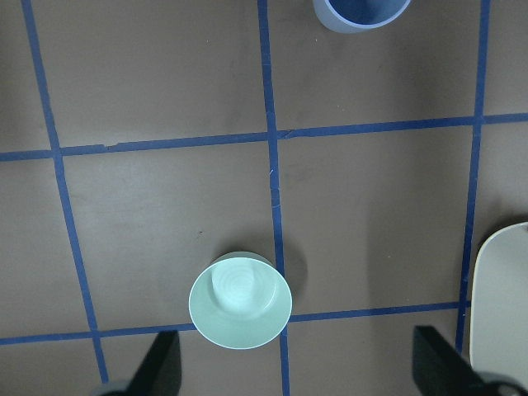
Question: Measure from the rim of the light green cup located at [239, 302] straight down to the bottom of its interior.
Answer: Approximately 4 cm.

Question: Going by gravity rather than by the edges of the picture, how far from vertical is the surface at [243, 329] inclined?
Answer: Approximately 18 deg.

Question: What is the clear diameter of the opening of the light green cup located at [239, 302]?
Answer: Approximately 11 cm.

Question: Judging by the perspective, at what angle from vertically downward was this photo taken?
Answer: Approximately 16 deg.

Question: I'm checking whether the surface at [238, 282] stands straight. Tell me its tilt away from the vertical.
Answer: Approximately 90 deg.

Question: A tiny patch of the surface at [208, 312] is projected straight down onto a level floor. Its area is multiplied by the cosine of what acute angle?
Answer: Approximately 67 deg.

